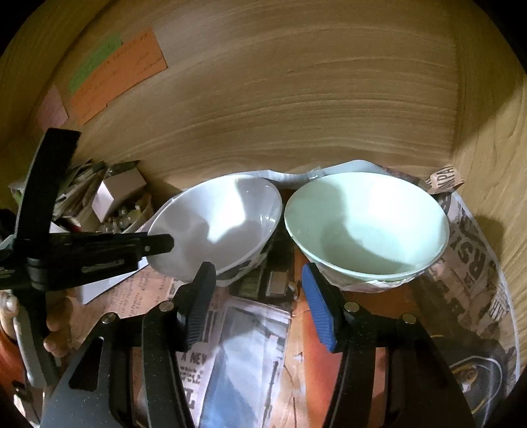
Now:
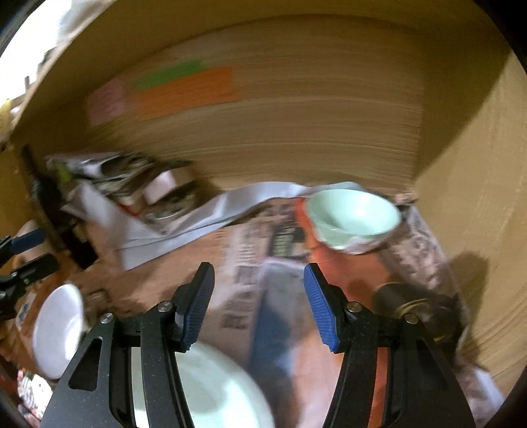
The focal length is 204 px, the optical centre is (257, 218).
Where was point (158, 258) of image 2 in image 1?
[109, 292]
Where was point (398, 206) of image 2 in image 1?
[435, 195]
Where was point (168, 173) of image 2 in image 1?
[107, 181]
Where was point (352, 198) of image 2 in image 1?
[367, 186]
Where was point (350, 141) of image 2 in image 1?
[353, 94]
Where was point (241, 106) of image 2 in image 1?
[176, 73]
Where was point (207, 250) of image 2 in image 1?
[156, 283]
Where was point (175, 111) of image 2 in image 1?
[107, 103]
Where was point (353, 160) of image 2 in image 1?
[362, 125]
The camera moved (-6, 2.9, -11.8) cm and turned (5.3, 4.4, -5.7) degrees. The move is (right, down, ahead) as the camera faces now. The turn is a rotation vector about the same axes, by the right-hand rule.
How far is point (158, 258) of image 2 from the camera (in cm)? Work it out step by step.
Match in image 1: (109, 292)
Lens distortion: too large to triangulate
Depth ≈ 30.0 cm
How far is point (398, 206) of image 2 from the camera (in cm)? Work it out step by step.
Match in image 1: (435, 195)
Lens distortion: too large to triangulate
Depth ≈ 31.5 cm
